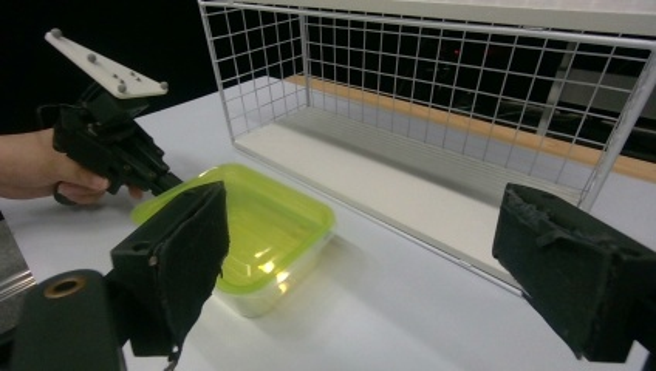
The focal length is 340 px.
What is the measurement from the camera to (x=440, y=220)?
0.32 m

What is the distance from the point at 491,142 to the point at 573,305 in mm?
427

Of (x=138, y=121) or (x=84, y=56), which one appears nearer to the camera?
(x=84, y=56)

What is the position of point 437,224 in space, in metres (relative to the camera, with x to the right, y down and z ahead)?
(0.102, 0.037, 0.313)

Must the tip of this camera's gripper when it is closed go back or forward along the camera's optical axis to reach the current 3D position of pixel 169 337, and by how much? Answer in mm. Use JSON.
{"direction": "back", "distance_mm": 46}

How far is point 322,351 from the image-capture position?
0.759ft

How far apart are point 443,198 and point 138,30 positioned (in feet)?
2.67

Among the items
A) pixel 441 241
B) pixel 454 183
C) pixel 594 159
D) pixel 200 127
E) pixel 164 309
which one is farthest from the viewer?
pixel 200 127

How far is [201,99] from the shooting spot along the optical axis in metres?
0.64

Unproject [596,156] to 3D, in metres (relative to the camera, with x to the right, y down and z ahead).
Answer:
(0.337, -0.035, 0.418)

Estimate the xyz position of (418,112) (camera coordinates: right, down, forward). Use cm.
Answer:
(14.8, -11.9, 54.5)

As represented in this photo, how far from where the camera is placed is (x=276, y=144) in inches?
17.93

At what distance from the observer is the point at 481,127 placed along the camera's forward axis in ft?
1.62

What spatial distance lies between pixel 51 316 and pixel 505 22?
9.71 inches

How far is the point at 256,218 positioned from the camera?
1.114 feet

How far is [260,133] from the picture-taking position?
1.586 ft

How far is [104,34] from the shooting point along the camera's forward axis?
29.42 inches

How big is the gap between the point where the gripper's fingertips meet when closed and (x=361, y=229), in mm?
223

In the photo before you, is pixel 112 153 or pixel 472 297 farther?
pixel 112 153

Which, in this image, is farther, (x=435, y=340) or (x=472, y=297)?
(x=472, y=297)

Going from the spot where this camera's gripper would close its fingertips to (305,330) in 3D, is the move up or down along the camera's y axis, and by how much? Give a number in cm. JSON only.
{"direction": "down", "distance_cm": 10.0}

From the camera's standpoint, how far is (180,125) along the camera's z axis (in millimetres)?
546

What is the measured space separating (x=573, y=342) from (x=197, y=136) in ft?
1.71

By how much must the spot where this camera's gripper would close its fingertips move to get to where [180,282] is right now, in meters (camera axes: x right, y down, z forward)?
(-0.040, 0.014, -0.042)

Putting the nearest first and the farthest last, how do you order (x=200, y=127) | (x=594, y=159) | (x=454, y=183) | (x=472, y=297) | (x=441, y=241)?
(x=472, y=297) < (x=441, y=241) < (x=454, y=183) < (x=594, y=159) < (x=200, y=127)

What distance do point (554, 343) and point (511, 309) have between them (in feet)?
0.11

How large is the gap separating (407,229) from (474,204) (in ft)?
0.25
